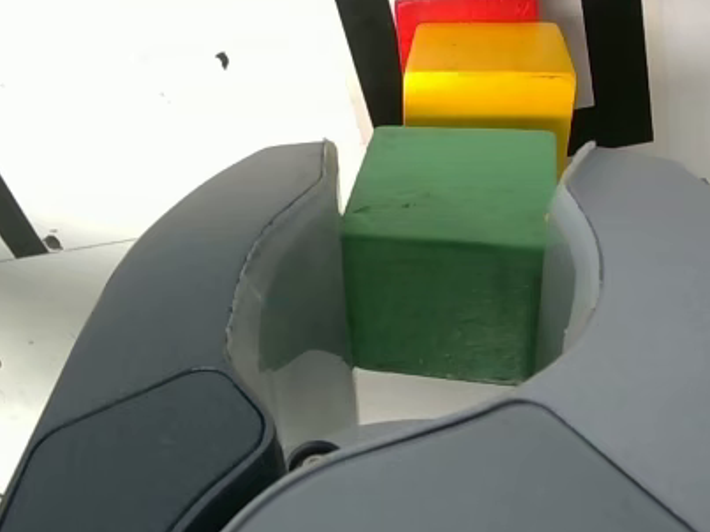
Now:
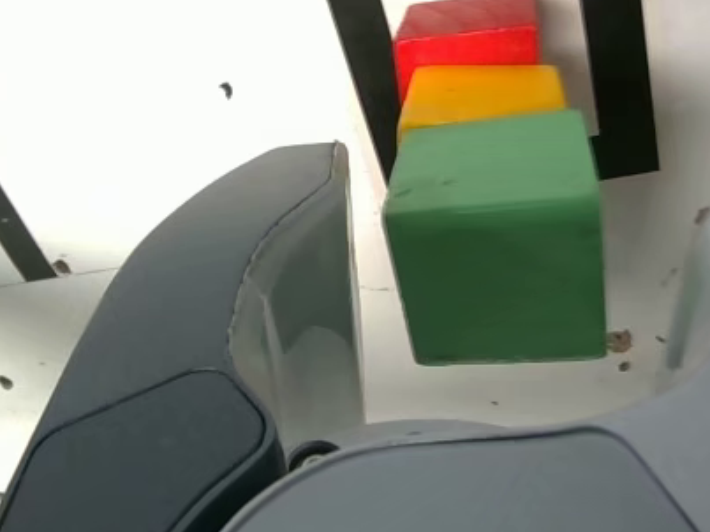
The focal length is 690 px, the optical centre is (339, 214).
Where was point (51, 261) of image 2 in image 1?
[42, 237]
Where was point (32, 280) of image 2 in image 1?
[22, 257]
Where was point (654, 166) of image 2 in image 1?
[647, 135]
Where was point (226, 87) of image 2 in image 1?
[222, 56]
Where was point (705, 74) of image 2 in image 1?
[699, 44]
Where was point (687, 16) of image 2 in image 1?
out of view
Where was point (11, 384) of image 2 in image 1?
out of view
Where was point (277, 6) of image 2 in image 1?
out of view
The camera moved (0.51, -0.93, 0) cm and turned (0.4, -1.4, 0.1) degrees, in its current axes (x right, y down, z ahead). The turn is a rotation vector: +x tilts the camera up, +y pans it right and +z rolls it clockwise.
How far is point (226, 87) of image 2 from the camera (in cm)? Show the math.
In image 1: (222, 56)
Lens distortion: small
With the camera's turn undone = (222, 56) rotated by (-0.4, 1.4, -0.1) degrees = (239, 62)
Parallax in y = 62 - 87 = -25 px
Pixels from centre = 62 - 214 = -152 px
Depth = (focal length · move down - pixels from centre · move ahead) / parallax = (690 · (-0.93) - (-152) · 0) / (-25) = (-641.7 - 0) / (-25) = -641.7 / (-25) = 25.7 cm
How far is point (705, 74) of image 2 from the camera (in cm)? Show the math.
In image 1: (699, 44)
Lens distortion: small
With the camera's turn undone = (699, 44) rotated by (-0.4, 1.4, -0.1) degrees = (720, 46)
Parallax in y = 46 - 74 = -28 px
Pixels from centre = 46 - 214 = -168 px
Depth = (focal length · move down - pixels from centre · move ahead) / parallax = (690 · (-0.93) - (-168) · 0) / (-28) = (-641.7 - 0) / (-28) = -641.7 / (-28) = 22.9 cm
